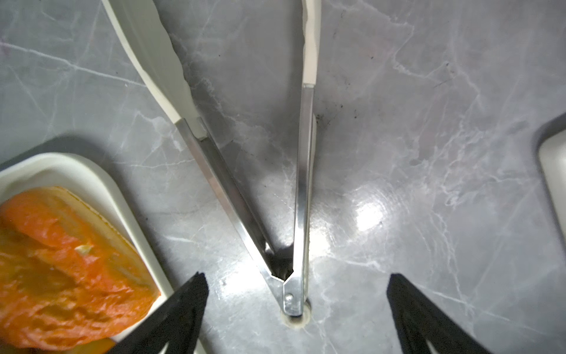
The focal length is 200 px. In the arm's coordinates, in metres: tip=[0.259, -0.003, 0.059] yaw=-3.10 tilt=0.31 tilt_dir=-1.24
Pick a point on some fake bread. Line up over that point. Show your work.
Fake bread: pixel (61, 260)
Where the gripper would land: (298, 247)
Error right in the picture ≈ -0.149 m
Error up in the picture ≈ -0.008 m
Picture right, in the arm's axes = (cos(yaw), sin(yaw)) = (cos(-3.10), sin(-3.10)) = (-0.999, -0.042)
Picture up, in the arm's axes = (-sin(yaw), cos(yaw)) = (0.042, -0.999)
Move = error right * picture right + error up * picture up = -0.149 * (-0.999, -0.042) + (-0.008) * (0.042, -0.999) = (0.149, 0.014) m
New position = tip + move = (0.259, -0.003) + (0.149, 0.014) = (0.408, 0.011) m
Distance to move = sqrt(0.149^2 + 0.014^2) = 0.150 m
Already lined up (within 0.02 m)? 0.150 >= 0.02, so no
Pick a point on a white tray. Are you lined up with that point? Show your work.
White tray: pixel (91, 178)
Where the gripper would land: (298, 247)
Error right in the picture ≈ -0.138 m
Error up in the picture ≈ 0.039 m
Picture right, in the arm's axes = (cos(yaw), sin(yaw)) = (cos(-3.10), sin(-3.10)) = (-0.999, -0.042)
Picture up, in the arm's axes = (-sin(yaw), cos(yaw)) = (0.042, -0.999)
Move = error right * picture right + error up * picture up = -0.138 * (-0.999, -0.042) + 0.039 * (0.042, -0.999) = (0.140, -0.033) m
New position = tip + move = (0.259, -0.003) + (0.140, -0.033) = (0.399, -0.036) m
Distance to move = sqrt(0.140^2 + (-0.033)^2) = 0.144 m
Lined up (within 0.02 m)? 0.144 >= 0.02, so no
